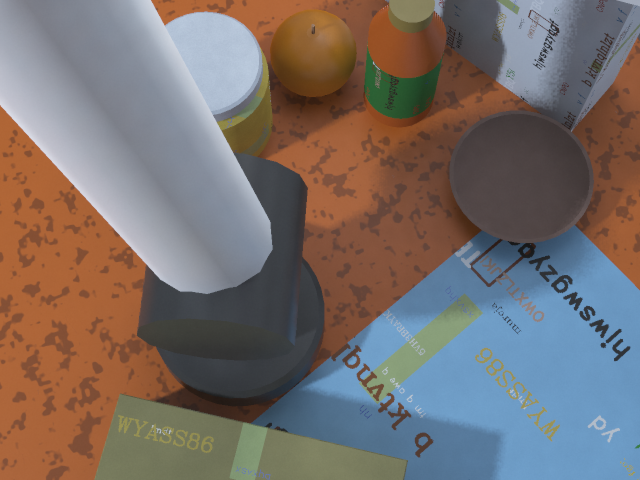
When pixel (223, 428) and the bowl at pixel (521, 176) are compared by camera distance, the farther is the bowl at pixel (521, 176).
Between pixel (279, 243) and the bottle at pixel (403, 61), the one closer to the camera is pixel (279, 243).
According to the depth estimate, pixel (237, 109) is 73.8 centimetres from the camera.
